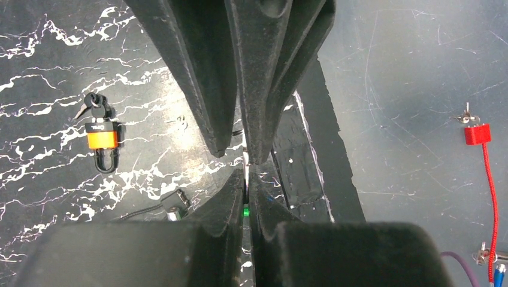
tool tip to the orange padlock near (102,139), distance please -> 34.4 cm
